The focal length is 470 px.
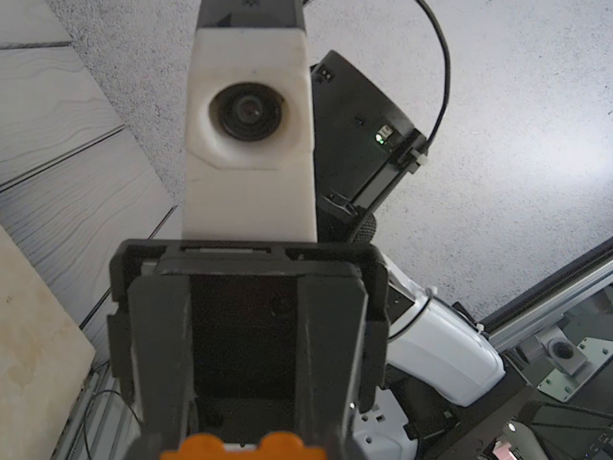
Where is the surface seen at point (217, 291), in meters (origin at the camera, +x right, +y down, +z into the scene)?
(-0.029, 0.018, 0.151)

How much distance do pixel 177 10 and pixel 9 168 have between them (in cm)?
33.3

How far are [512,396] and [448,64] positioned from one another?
470 mm

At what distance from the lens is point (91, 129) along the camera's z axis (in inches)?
25.77

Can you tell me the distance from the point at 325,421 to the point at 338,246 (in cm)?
6.4

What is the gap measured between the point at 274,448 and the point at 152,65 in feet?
2.340

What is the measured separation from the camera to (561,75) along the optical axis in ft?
2.604

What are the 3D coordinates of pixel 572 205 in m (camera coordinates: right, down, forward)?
(0.427, -0.045, 0.863)

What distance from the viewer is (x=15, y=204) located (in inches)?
24.38

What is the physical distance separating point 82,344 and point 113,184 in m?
0.221

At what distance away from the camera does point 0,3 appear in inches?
21.94

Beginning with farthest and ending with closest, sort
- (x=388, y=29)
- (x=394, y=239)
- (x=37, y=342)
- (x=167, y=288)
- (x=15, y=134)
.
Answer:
(x=394, y=239) > (x=388, y=29) > (x=15, y=134) > (x=37, y=342) > (x=167, y=288)

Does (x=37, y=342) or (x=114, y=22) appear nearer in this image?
(x=37, y=342)

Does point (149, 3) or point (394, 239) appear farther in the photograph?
point (394, 239)

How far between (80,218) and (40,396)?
0.250m

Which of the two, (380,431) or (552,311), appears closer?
(380,431)

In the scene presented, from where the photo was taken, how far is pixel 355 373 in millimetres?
138

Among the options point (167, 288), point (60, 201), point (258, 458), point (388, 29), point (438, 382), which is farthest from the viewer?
point (388, 29)

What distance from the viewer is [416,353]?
416 mm

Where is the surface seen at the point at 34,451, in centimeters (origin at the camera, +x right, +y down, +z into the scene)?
(-28.0, 21.1, 46.6)

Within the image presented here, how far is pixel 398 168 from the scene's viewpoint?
248 millimetres

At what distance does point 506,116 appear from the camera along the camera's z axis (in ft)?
2.624

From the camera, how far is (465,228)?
0.847m
